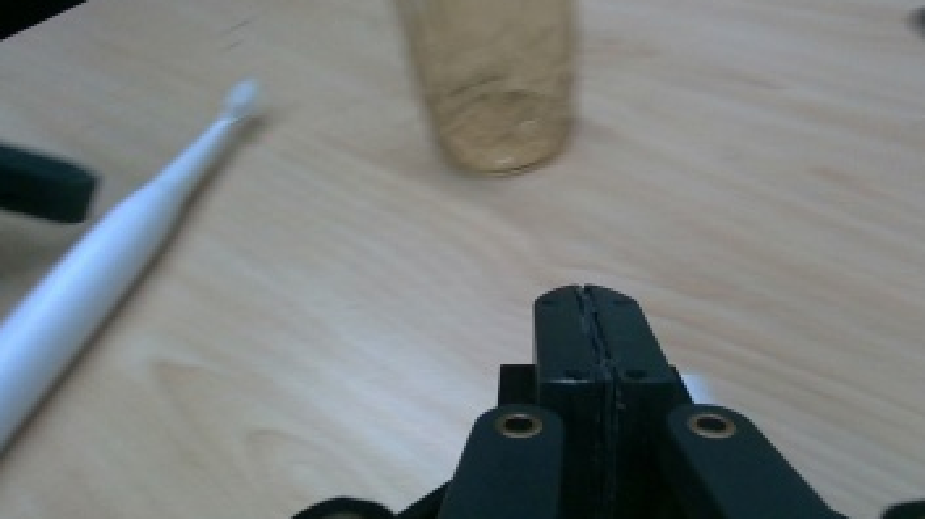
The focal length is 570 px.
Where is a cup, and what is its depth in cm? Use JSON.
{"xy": [491, 27], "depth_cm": 21.1}
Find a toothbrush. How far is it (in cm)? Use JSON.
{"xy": [45, 328], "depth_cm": 20.8}
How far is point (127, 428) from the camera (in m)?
0.203
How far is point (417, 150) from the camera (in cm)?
28.5
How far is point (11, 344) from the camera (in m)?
0.202
